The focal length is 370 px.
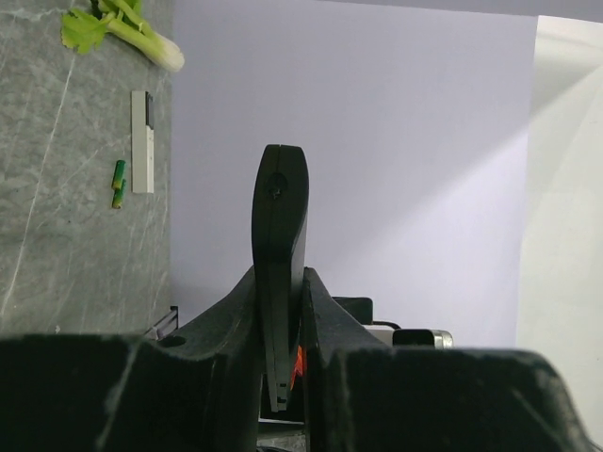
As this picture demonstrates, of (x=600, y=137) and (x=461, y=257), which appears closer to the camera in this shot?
(x=461, y=257)

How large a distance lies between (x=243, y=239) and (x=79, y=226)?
1.477 ft

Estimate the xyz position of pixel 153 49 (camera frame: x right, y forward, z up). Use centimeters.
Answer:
(-22.5, 55.9, 27.4)

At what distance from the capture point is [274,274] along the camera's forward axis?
89mm

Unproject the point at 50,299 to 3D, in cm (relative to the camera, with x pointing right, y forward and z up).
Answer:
(-23.3, 34.0, -6.7)

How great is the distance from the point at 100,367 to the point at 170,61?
0.69 metres

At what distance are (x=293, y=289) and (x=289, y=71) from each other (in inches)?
33.08

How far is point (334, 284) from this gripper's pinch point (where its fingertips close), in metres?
0.72

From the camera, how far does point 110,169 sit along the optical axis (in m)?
0.47

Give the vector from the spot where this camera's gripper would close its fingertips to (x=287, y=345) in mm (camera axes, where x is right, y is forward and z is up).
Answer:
(2, -29, -20)

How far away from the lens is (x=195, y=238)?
0.82 m

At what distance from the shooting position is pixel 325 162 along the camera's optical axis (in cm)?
85.3

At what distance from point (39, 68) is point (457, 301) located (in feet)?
2.93

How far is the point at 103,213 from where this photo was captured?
1.484ft

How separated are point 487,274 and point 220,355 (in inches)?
38.07

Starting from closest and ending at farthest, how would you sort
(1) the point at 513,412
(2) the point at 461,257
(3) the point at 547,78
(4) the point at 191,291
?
(1) the point at 513,412
(4) the point at 191,291
(2) the point at 461,257
(3) the point at 547,78

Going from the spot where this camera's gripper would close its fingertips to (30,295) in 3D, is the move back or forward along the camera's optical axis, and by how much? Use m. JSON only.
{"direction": "forward", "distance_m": 0.163}

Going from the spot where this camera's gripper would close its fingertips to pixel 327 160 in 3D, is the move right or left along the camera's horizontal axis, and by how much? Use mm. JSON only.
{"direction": "right", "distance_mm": 69}

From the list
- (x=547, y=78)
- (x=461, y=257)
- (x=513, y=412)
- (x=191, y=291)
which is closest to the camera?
(x=513, y=412)

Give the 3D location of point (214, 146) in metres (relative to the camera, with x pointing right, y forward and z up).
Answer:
(-0.192, 0.825, 0.184)

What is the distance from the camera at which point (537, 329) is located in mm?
982

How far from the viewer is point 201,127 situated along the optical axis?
822mm

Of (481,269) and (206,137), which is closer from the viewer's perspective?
(206,137)

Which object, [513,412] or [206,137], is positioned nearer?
[513,412]

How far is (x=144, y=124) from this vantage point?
1.790 feet

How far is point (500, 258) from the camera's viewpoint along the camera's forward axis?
903 millimetres

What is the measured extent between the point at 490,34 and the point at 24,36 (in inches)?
38.46
